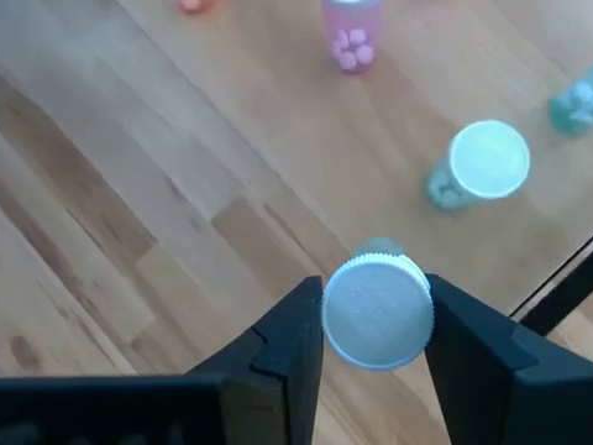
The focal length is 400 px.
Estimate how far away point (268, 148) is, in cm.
20.0
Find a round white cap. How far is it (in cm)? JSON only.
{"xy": [377, 308], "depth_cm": 9.4}
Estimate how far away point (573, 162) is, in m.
0.192
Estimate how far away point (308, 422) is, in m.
0.081
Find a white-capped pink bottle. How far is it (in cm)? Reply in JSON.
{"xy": [352, 42], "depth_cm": 18.9}
